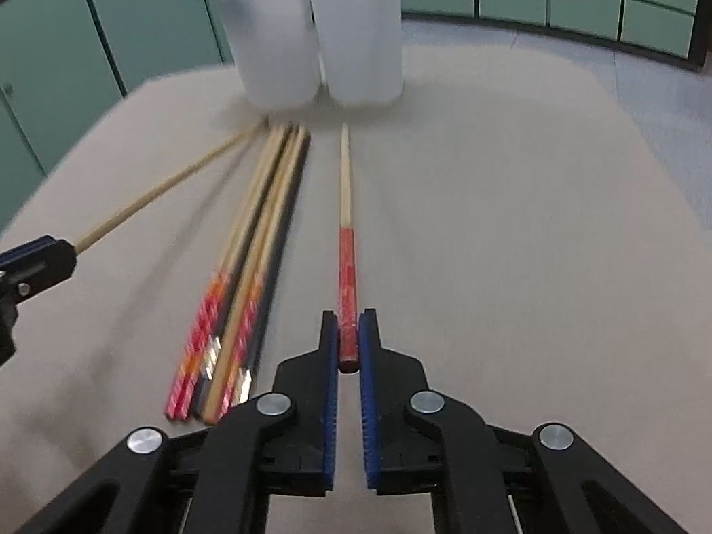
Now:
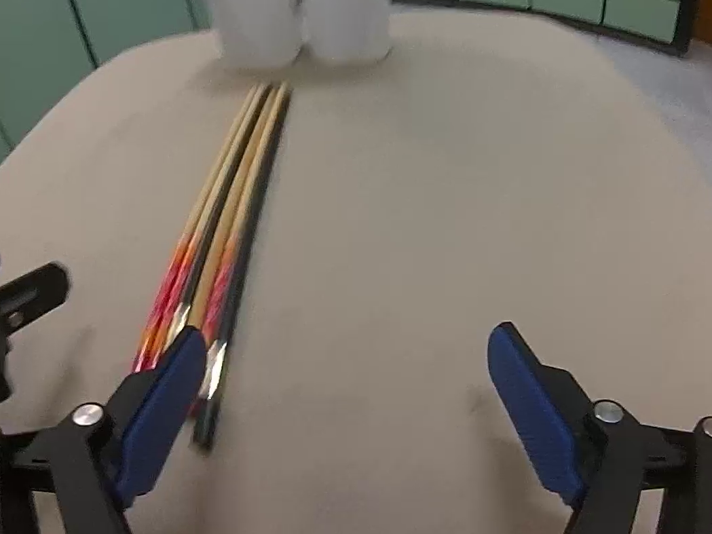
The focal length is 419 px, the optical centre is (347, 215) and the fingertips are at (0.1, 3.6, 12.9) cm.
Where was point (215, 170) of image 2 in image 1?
[242, 212]
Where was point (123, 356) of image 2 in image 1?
[160, 388]
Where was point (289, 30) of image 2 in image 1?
[308, 73]
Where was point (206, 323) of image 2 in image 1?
[236, 354]
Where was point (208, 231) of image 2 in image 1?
[236, 269]
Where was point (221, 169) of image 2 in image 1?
[247, 211]
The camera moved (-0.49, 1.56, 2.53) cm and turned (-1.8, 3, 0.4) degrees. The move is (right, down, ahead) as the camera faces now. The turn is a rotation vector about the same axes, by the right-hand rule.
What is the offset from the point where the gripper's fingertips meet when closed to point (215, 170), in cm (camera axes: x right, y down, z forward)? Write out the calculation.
In image 1: (242, 212)
Lens distortion: small
Without the rotation = (242, 212) rotated by (1.8, -3, -0.4) degrees = (218, 200)
Parallax in y = 200 - 170 = 30 px
Pixels from centre = 200 - 215 = -15 px
Depth = (focal length * move down - pixels from centre * move ahead) / parallax = (419 * 1.56 - (-15) * 2.53) / 30 = (653.64 - (-37.95)) / 30 = 691.59 / 30 = 23.1 cm
Right of the camera ≈ -7.6 cm
Down from the camera ≈ -2.6 cm
Offset = (right, down, depth) - fingertips = (-7.6, -2.6, 23.1) - (0.1, 3.6, 12.9) = (-7.7, -6.2, 10.2) cm
Is that point where the fingertips would close? no
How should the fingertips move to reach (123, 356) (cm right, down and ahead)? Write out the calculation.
In image 1: (160, 388)
Lens distortion: too large to triangulate
Depth ≈ 14.6 cm
Right of the camera ≈ -9.1 cm
Down from the camera ≈ 5.8 cm
Offset = (right, down, depth) - fingertips = (-9.1, 5.8, 14.6) - (0.1, 3.6, 12.9) = (-9.2, 2.2, 1.7) cm
Is that point where the fingertips would close? no
